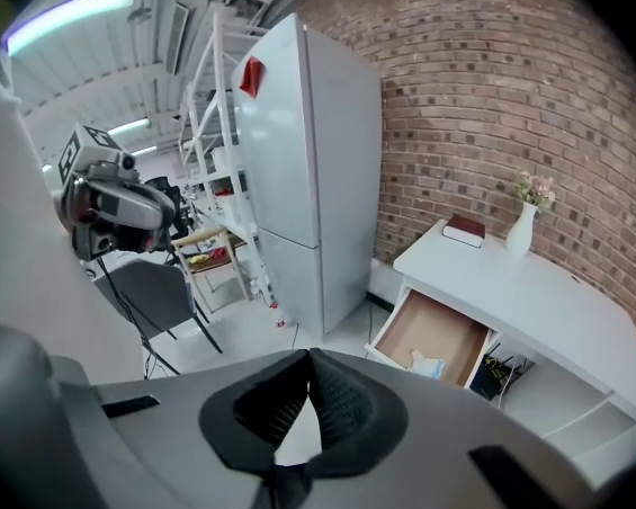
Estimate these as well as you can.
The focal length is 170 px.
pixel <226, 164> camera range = 104.3 cm
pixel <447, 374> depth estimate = 41.3 cm
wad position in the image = <428, 367>
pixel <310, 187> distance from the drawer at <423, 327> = 65.3 cm
